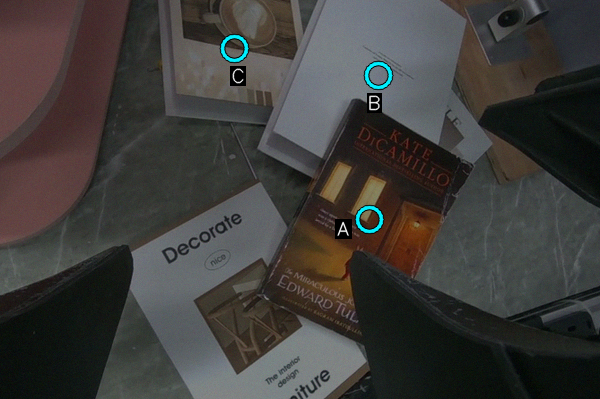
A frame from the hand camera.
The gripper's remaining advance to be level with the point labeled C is 30 cm.
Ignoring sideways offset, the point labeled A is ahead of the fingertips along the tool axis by 14 cm.
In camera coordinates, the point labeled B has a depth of 40 cm.
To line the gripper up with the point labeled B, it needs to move 13 cm right.
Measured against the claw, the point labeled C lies left.
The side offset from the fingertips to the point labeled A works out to 11 cm right.
